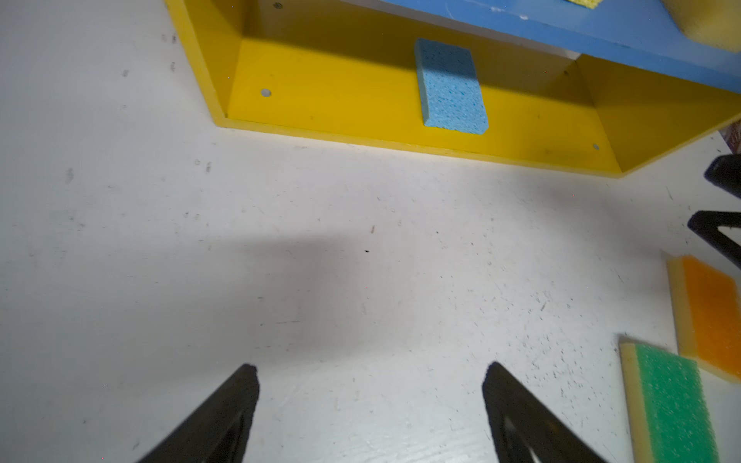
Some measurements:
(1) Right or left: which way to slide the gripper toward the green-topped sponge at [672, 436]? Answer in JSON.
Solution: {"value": "right"}
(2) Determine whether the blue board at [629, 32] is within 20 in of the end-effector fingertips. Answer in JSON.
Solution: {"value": true}
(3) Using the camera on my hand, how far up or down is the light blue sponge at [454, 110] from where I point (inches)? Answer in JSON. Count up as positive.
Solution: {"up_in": 2.5}
